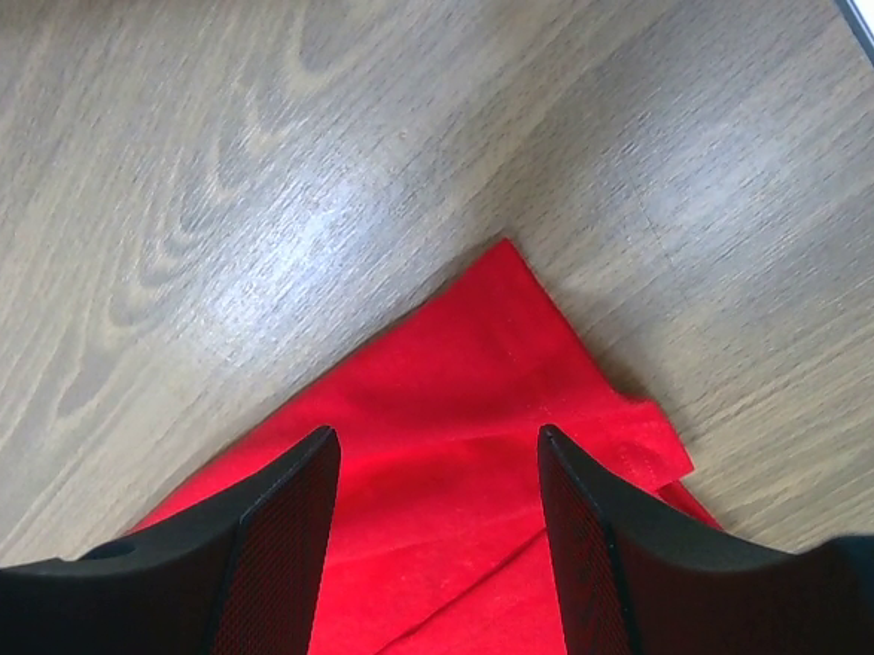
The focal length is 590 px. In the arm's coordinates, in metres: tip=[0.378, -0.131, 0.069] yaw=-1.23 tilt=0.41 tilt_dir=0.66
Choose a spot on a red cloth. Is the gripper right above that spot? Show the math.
Red cloth: at (439, 617)
Spot straight below the gripper: (461, 347)
Gap right in the picture ≈ -0.012 m
Gap up in the picture ≈ -0.140 m
Picture right, in the arm's axes = (cos(yaw), sin(yaw)) = (cos(-1.23), sin(-1.23)) = (0.334, -0.942)
Picture up, in the arm's axes = (-sin(yaw), cos(yaw)) = (0.942, 0.334)
Move = gap right × picture right + gap up × picture up = -0.012 × (0.334, -0.942) + (-0.140) × (0.942, 0.334) = (-0.136, -0.035) m
Goal = tip + move = (0.378, -0.131) + (-0.136, -0.035) = (0.242, -0.166) m
Length of the move = √((-0.136)² + (-0.035)²) = 0.140 m
Lined up (within 0.02 m)? 0.140 ≥ 0.02, so no
